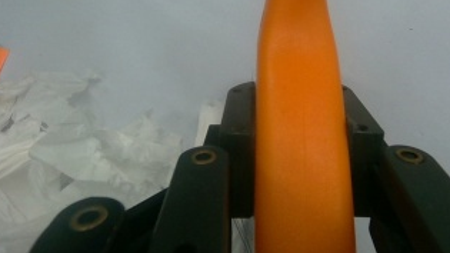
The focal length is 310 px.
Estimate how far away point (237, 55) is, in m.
0.190
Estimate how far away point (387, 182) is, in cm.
6.8
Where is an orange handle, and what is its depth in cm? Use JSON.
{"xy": [305, 222], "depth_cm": 6.8}
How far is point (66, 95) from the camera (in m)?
0.188
